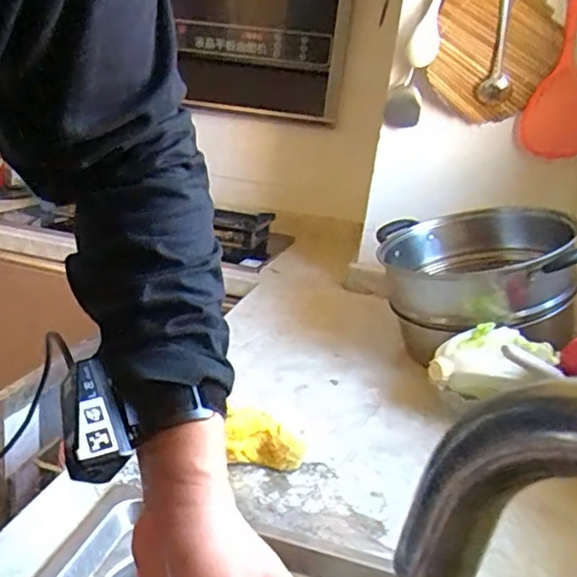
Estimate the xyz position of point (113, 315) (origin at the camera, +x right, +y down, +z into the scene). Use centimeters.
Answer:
(-11.6, 1.8, 38.6)

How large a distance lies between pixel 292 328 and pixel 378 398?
0.852 ft

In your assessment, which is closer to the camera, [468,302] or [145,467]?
[145,467]

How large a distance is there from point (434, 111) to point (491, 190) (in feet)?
0.662

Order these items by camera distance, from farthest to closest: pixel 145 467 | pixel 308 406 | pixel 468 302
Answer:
pixel 468 302 > pixel 308 406 > pixel 145 467

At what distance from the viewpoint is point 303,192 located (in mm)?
2011

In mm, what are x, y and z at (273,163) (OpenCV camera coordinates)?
(-54, -429, 2040)

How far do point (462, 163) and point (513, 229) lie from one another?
0.309 meters

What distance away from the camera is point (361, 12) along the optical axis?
1.642 metres

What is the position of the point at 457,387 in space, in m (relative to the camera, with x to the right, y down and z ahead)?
(0.228, 0.134, 0.816)

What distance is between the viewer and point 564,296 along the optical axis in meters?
0.908

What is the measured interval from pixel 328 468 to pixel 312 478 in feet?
0.087

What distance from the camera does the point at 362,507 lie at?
605 millimetres

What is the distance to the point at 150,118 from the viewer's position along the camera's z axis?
360mm

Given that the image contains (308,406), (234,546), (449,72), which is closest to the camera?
(234,546)

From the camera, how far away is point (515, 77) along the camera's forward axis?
1.158m

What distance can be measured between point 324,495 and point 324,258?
4.549 feet

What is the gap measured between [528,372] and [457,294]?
0.184 metres

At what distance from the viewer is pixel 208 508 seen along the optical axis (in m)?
0.326

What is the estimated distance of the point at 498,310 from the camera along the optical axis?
2.869ft

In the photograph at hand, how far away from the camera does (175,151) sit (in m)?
0.392

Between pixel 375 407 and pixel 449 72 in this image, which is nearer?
pixel 375 407

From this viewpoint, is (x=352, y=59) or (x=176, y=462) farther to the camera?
(x=352, y=59)
